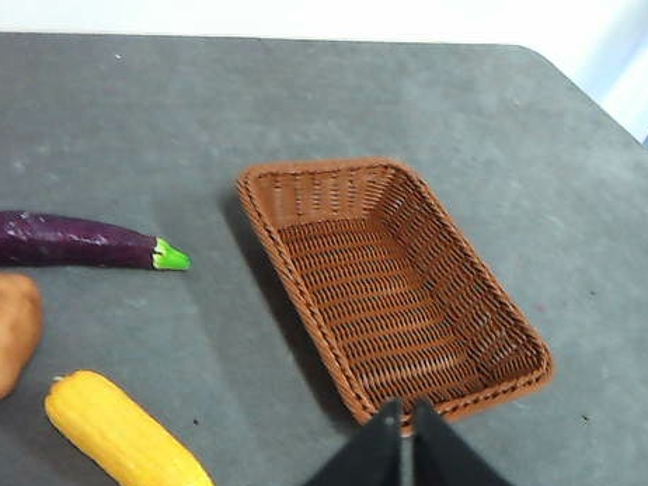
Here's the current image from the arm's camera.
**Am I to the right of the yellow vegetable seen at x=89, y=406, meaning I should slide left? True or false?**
True

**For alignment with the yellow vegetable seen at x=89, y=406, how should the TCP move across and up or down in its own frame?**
Left by 19.7 centimetres, down by 13.5 centimetres

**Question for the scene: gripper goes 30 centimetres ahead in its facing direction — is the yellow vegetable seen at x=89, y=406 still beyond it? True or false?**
False

